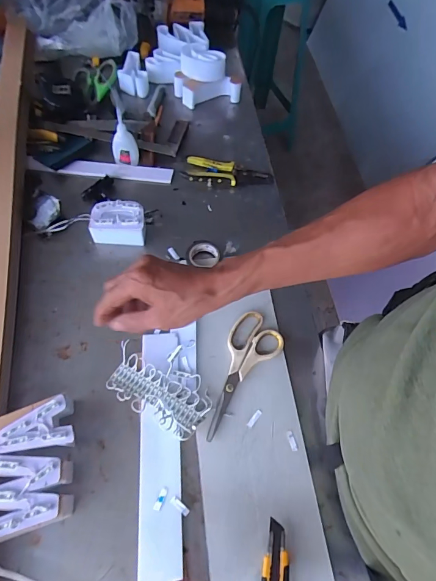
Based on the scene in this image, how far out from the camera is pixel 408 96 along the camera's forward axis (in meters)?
1.53

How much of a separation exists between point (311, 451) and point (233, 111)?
0.68 meters

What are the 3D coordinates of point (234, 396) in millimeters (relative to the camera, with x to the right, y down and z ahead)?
(22, 145, 495)

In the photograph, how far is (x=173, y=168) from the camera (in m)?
0.68

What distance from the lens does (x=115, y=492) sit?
440mm

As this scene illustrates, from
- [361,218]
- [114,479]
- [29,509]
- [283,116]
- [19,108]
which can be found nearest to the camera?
[361,218]

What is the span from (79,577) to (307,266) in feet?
1.37

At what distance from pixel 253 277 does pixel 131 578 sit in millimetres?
362

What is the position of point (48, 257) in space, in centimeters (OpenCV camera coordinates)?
(-27.3, -5.4, 58.3)

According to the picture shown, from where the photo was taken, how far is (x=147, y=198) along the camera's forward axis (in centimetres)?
65.2

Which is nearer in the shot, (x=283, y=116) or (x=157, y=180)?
(x=157, y=180)

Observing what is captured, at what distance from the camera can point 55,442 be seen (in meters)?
0.42

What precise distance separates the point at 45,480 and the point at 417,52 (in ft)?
6.15

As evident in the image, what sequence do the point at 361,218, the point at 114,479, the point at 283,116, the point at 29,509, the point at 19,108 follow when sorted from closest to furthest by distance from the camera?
the point at 361,218, the point at 29,509, the point at 114,479, the point at 19,108, the point at 283,116

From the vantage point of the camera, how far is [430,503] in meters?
0.24

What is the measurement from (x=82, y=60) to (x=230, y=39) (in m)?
0.39

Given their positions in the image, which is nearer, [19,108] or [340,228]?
[340,228]

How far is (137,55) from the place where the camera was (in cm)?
77.7

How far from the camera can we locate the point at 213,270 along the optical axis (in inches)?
14.91

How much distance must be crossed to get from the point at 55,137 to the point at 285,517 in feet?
2.36

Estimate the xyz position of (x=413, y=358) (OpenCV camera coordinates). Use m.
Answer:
(0.148, 0.051, 0.273)

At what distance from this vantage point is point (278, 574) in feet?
1.31
